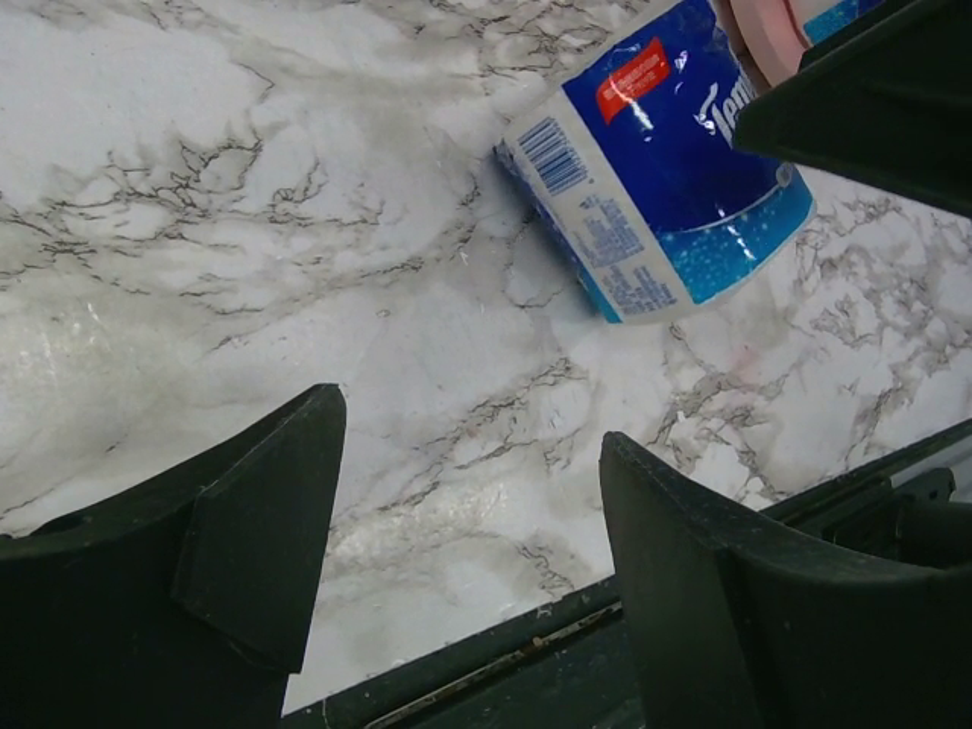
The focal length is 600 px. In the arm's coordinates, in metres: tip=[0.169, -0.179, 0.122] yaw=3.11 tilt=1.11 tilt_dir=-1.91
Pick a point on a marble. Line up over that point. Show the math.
Marble: at (258, 204)
Where the gripper would land: (331, 453)
Offset right in the image ≈ -0.035 m
Offset up in the image ≈ 0.099 m
Image right, in the arm's axes = (cos(yaw), sin(yaw)) = (cos(3.11), sin(3.11)) = (-1.000, 0.032)
Image up, in the arm's axes = (-sin(yaw), cos(yaw)) = (-0.032, -1.000)
Move = offset right × image right + offset up × image up = -0.035 × (-1.000, 0.032) + 0.099 × (-0.032, -1.000) = (0.032, -0.100) m
Goal = tip + move = (0.169, -0.179) + (0.032, -0.100) = (0.201, -0.279) m
Length of the move = √(0.032² + (-0.100)²) = 0.105 m
Already lined up (within 0.02 m)? 0.105 ≥ 0.02, so no
